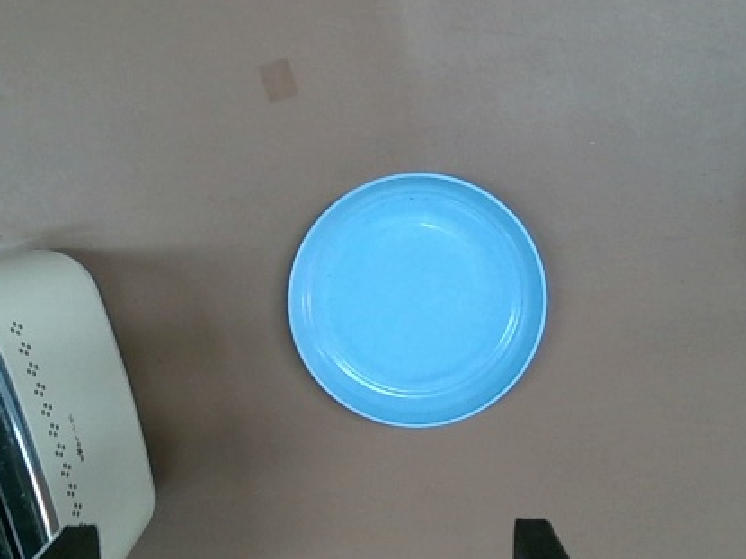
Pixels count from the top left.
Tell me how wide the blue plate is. approx. 197 mm
